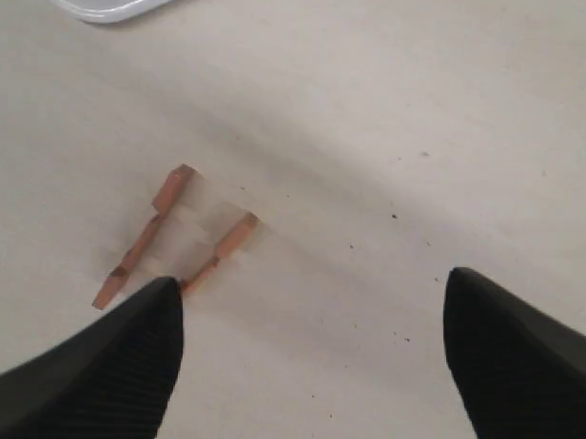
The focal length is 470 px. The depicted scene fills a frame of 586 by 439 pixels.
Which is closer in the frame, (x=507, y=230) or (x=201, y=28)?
(x=201, y=28)

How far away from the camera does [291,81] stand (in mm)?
218

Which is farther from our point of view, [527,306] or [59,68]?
[59,68]

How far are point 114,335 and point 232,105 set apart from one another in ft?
0.501

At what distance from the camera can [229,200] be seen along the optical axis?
0.767 ft

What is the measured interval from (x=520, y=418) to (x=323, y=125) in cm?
16.3

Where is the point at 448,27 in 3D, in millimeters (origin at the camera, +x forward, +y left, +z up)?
(213, -72, 89)

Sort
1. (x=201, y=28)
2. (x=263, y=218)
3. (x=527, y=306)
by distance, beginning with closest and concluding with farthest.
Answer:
(x=527, y=306)
(x=201, y=28)
(x=263, y=218)

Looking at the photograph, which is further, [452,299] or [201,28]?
[201,28]

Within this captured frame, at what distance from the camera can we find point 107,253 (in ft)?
0.786

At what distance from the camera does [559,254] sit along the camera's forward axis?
0.248 meters

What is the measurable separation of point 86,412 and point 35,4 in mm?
197

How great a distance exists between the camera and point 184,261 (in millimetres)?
242

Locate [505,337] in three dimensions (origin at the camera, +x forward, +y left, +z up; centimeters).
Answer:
(9.0, -4.0, -2.2)

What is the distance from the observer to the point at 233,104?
220 mm

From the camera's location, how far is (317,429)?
272 mm

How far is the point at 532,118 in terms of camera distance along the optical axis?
0.228 m

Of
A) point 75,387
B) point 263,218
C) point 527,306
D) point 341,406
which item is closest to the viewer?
point 75,387

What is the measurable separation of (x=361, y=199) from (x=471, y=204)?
56mm

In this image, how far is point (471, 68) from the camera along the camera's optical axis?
22.0 centimetres

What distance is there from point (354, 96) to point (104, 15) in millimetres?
116

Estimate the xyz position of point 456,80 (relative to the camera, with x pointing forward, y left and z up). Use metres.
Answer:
(0.221, -0.078, 0.066)

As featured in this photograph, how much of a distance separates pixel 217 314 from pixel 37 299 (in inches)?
3.61
